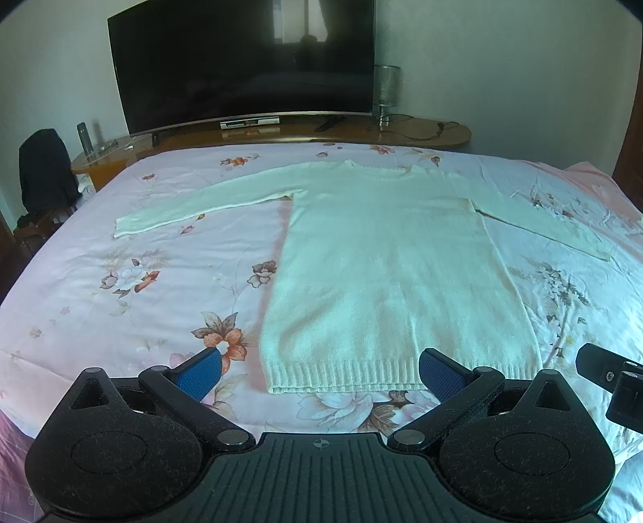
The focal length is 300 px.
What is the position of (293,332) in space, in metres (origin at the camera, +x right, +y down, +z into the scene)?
(-0.034, 0.064, 0.346)

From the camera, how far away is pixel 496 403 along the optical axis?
8.4 centimetres

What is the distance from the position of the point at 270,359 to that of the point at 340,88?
43.98 inches

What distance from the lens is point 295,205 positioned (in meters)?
0.544

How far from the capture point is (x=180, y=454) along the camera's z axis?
51mm

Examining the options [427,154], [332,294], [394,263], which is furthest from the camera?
[427,154]

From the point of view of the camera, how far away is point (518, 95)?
110.0cm

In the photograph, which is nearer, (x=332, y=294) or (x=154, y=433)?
(x=154, y=433)

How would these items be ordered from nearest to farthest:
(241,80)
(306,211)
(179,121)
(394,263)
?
(394,263) → (306,211) → (241,80) → (179,121)

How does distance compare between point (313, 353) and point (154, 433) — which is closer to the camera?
point (154, 433)

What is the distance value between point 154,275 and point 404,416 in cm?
40.1

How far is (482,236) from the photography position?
479mm

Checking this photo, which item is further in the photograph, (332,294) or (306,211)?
(306,211)

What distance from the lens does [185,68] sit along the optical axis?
3.157ft

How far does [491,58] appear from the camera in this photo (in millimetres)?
1004

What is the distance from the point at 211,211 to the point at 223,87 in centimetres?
86.5

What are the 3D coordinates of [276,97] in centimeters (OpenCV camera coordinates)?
(-19.0, -74.4, 107.8)

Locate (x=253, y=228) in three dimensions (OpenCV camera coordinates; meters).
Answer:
(-0.117, -0.084, 0.504)

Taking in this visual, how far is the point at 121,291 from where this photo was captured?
39.3 cm

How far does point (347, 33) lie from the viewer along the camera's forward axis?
85.7 centimetres

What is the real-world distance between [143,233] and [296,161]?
1.325 ft

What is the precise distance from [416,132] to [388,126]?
0.124 m

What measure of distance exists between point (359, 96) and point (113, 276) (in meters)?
1.088
